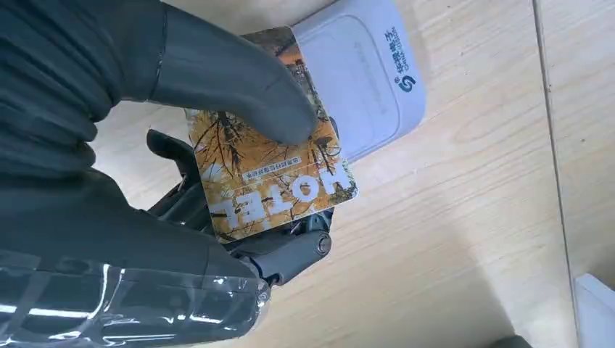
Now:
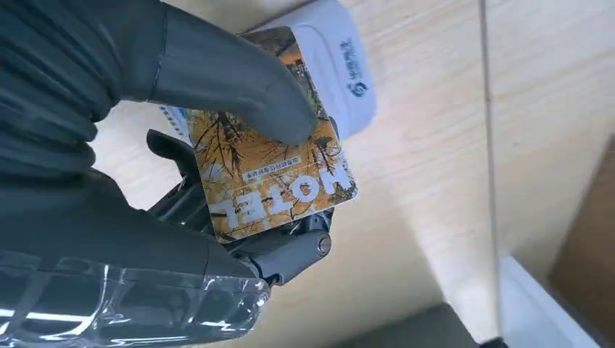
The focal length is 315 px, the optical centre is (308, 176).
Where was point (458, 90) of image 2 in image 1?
[512, 82]
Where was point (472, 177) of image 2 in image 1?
[534, 181]
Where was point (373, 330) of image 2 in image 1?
out of view
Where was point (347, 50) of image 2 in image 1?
[392, 40]
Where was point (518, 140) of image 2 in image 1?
[583, 135]
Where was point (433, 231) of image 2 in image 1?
[493, 247]
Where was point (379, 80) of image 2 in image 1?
[428, 73]
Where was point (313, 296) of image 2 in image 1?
[362, 330]
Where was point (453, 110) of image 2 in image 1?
[508, 104]
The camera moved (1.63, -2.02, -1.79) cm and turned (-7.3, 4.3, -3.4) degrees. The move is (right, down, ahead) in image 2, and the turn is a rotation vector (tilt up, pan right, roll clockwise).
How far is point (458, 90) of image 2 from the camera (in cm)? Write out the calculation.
In image 1: (512, 82)
Lens distortion: small
Corrected for the turn = (512, 82) rotated by (7.3, -4.3, 3.4) degrees = (494, 54)
Shift in x = 494 - 458 = 36 px
Pixels from centre = 494 - 308 = 186 px
Depth = (focal length · move right - pixels from centre · move ahead) / shift = (315 · 1.63 - 186 · (-1.79)) / 36 = (513.45 - (-332.94)) / 36 = 846.39 / 36 = 23.5 cm
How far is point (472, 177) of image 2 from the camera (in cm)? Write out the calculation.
In image 1: (534, 181)
Lens distortion: small
Corrected for the turn = (534, 181) rotated by (7.3, -4.3, 3.4) degrees = (501, 154)
Shift in x = 501 - 472 = 29 px
Pixels from centre = 501 - 308 = 193 px
Depth = (focal length · move right - pixels from centre · move ahead) / shift = (315 · 1.63 - 193 · (-1.79)) / 29 = (513.45 - (-345.47)) / 29 = 858.92 / 29 = 29.6 cm
